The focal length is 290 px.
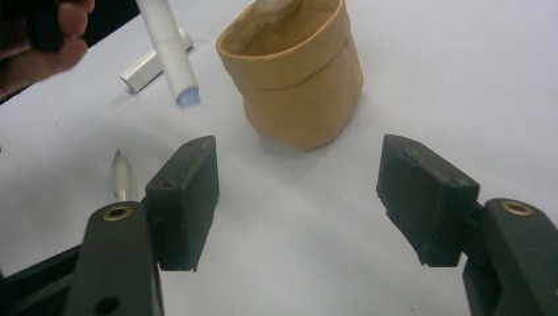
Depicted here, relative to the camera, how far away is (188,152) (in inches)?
3.51

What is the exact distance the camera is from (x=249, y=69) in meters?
0.14

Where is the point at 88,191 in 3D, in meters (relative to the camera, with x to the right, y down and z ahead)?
(-0.155, 0.028, 0.232)

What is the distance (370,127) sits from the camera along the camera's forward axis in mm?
192

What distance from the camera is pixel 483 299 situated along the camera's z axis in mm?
63

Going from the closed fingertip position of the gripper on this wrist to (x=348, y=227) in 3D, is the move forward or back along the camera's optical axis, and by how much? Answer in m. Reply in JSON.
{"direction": "forward", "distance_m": 0.042}

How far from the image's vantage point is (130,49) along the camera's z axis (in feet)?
1.27

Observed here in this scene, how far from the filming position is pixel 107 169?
0.797 ft

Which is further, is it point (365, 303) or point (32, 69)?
point (32, 69)

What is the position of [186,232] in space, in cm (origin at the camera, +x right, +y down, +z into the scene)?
(-2.3, 1.9, 7.2)

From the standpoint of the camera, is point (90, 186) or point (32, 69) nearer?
point (32, 69)

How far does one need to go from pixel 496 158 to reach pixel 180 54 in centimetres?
17.2

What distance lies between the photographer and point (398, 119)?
0.19 meters

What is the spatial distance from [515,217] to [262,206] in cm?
13.1

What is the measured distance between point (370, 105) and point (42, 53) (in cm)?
19.9

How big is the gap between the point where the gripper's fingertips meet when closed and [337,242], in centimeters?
5.9

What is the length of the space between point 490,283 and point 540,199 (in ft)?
0.35

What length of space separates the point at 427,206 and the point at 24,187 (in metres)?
0.33

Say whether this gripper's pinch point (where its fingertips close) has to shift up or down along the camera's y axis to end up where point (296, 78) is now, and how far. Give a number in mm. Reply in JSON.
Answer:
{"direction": "up", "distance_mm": 47}

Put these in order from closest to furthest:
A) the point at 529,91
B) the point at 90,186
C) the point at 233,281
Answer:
1. the point at 233,281
2. the point at 529,91
3. the point at 90,186

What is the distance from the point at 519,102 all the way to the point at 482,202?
0.08 meters

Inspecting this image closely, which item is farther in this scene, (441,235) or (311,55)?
(311,55)

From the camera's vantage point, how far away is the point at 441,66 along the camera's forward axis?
0.685 feet

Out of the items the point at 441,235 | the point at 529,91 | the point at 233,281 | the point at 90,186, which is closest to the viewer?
the point at 441,235

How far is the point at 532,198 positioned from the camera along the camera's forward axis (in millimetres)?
138

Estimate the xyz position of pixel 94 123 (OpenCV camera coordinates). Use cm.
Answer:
(-19.1, -3.6, 29.5)

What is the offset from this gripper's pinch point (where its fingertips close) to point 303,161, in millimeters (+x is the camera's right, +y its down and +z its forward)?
(8, -4, 78)
